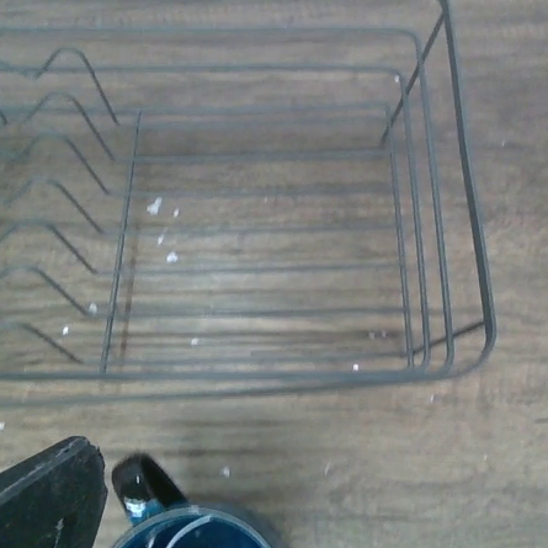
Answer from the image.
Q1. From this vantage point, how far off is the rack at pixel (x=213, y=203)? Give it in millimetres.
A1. 361

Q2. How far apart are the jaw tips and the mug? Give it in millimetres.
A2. 223

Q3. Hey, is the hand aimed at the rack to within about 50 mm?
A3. No.

